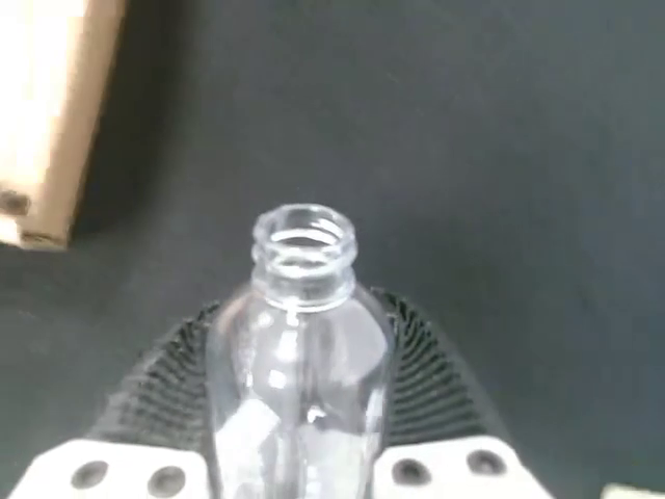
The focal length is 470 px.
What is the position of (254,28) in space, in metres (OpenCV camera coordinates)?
(-0.034, -0.100, 0.221)

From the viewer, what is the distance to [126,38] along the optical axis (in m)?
0.207

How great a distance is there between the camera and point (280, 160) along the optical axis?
0.222 m

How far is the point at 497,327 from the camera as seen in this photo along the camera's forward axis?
0.249 m

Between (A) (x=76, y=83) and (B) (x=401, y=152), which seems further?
(B) (x=401, y=152)

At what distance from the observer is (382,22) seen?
0.235 meters

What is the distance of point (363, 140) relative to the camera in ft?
0.760

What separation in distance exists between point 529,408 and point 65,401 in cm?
22.4

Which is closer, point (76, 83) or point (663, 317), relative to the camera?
point (76, 83)

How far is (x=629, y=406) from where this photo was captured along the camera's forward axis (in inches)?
10.48

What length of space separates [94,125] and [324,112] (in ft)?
0.333

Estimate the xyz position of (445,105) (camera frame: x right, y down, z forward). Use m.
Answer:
(0.061, -0.071, 0.243)

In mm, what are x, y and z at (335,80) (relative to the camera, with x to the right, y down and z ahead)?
(4, -79, 229)

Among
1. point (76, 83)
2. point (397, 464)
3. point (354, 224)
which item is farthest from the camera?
point (354, 224)

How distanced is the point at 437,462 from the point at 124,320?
0.165m

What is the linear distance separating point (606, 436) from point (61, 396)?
277 mm

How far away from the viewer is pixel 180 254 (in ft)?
0.692

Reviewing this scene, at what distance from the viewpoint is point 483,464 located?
0.080 meters

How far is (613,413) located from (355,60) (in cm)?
23.7

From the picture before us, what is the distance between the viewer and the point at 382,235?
9.22 inches

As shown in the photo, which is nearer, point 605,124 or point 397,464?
point 397,464

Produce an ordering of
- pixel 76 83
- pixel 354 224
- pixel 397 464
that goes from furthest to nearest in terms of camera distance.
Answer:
pixel 354 224
pixel 76 83
pixel 397 464

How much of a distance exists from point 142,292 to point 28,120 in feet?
0.277
